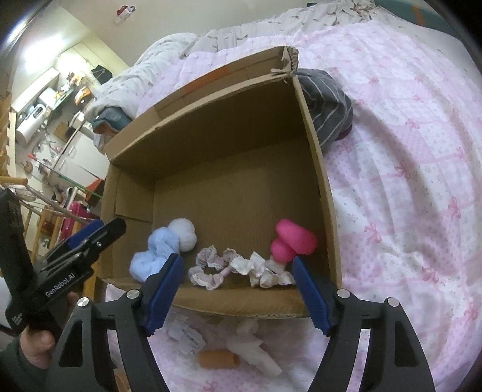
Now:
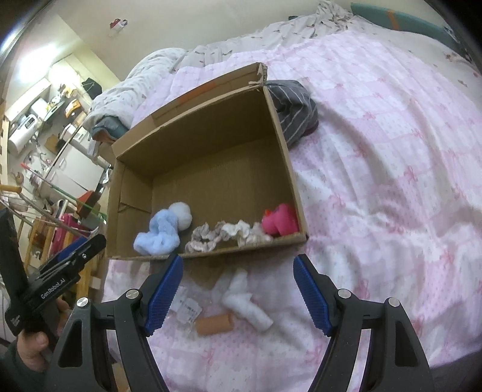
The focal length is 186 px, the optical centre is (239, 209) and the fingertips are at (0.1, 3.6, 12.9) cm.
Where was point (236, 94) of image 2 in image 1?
[256, 85]
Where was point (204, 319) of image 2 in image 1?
[208, 352]
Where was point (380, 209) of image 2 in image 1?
[418, 248]
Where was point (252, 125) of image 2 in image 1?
[275, 126]
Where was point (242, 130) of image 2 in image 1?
[262, 130]
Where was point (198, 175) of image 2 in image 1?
[207, 183]
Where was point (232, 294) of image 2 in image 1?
[239, 341]
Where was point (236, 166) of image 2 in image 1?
[254, 176]
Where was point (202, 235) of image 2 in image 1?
[208, 263]
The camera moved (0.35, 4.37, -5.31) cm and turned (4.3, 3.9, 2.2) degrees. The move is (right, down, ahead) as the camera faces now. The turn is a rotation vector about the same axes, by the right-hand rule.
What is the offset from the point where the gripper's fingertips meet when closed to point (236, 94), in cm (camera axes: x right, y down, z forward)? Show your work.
In image 1: (256, 85)
Lens distortion: too large to triangulate
Estimated depth ≈ 19.9 cm
Right of the camera ≈ -0.4 cm
Down from the camera ≈ -14.3 cm
From the fingertips = (right, down, depth) - fingertips = (-0.4, -14.3, 19.9) - (0.1, 3.6, 12.9) = (-0.5, -17.9, 7.0) cm
Between the fingers? no
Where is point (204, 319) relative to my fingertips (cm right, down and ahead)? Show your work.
In image 1: (208, 352)
Lens distortion: too large to triangulate
Estimated depth ≈ 20.6 cm
Right of the camera ≈ -4.5 cm
Down from the camera ≈ 14.2 cm
From the fingertips = (right, down, depth) - fingertips = (-4.5, 14.2, 20.6) - (0.1, 3.6, 12.9) = (-4.6, 10.6, 7.7) cm
Between the fingers? no
